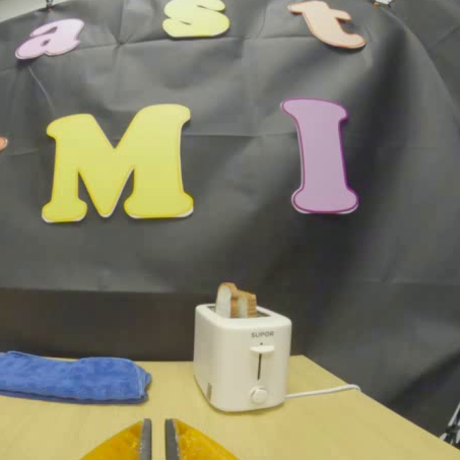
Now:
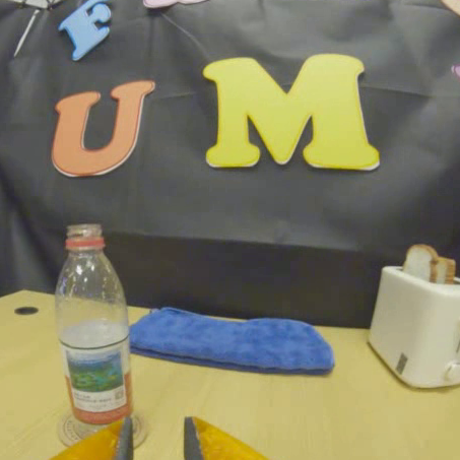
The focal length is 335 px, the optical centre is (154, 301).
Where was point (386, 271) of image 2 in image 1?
[197, 309]
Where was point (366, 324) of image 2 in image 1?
[189, 357]
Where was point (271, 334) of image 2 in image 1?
[93, 371]
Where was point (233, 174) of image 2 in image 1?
[64, 228]
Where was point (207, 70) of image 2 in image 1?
[50, 128]
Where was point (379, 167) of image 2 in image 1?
[193, 213]
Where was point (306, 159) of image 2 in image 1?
[126, 211]
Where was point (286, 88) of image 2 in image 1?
[115, 143]
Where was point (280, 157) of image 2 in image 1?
[104, 211]
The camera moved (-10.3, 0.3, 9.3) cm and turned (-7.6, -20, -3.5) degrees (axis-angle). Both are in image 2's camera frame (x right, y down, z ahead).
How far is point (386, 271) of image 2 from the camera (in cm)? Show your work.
In image 1: (197, 309)
Lens distortion: too large to triangulate
Depth by eye ≈ 48.6 cm
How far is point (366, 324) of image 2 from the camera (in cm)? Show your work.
In image 1: (189, 357)
Lens distortion: too large to triangulate
Depth by eye ≈ 60.0 cm
